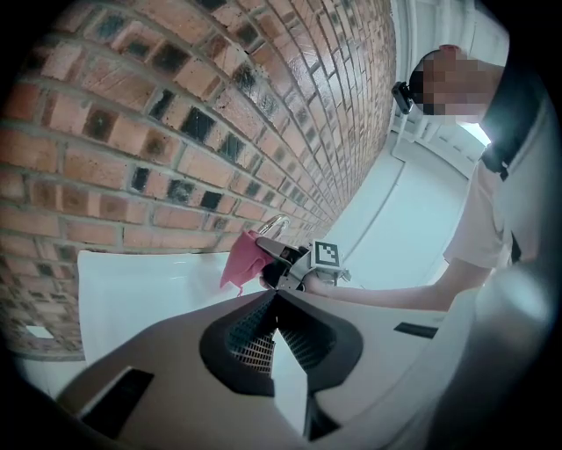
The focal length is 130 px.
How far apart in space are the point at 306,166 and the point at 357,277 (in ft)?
5.083

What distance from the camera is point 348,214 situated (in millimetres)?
1539

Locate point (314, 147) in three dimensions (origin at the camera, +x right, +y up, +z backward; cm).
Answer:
(13.3, 26.2, -41.8)

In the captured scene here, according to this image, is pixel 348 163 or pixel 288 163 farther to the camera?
pixel 348 163

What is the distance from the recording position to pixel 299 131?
1.074 ft

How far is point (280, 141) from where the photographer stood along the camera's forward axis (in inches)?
12.26

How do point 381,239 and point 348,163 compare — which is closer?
point 348,163

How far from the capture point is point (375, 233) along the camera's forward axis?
1.356 meters

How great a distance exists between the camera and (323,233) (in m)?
1.471

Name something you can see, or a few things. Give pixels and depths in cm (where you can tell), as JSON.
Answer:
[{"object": "sink", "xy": [133, 282]}, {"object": "faucet", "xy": [273, 224], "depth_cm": 35.5}, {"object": "cloth", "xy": [241, 258], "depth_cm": 31.0}]

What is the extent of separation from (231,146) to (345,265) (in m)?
1.705

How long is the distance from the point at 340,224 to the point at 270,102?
1.603 meters

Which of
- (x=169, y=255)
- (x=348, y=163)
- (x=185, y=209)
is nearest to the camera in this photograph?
(x=185, y=209)

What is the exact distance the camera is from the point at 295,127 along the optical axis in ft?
1.014

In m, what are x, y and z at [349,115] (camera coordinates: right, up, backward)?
(0.308, 0.453, -0.431)

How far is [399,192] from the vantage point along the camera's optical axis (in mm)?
1248

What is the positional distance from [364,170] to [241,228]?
1.432 metres

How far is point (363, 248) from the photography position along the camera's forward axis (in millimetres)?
1400
